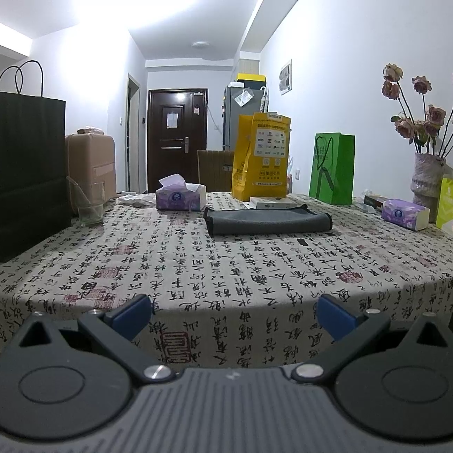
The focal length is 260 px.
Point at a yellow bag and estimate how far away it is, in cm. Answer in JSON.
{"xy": [263, 134], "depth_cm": 80.5}
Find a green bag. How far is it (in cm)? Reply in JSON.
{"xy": [333, 153], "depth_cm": 87.5}
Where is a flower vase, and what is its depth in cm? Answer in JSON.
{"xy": [428, 166], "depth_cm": 68.0}
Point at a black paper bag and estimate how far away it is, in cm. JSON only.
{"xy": [25, 137], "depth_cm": 36.8}
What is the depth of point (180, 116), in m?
4.549
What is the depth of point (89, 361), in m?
0.056
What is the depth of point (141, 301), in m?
0.123
